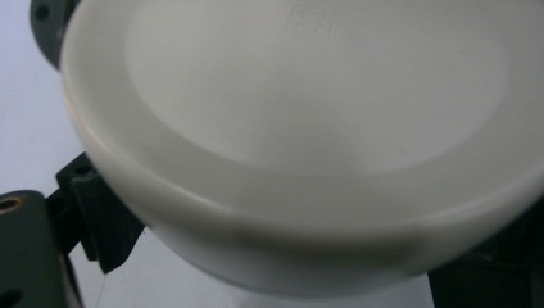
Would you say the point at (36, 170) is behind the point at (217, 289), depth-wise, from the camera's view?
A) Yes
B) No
A
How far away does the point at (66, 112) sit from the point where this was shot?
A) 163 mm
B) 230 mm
B
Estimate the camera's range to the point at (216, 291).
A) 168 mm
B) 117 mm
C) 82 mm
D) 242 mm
A
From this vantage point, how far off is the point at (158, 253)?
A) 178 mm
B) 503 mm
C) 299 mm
A
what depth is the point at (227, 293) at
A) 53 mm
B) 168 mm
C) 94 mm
B
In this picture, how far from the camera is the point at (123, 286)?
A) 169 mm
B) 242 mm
A
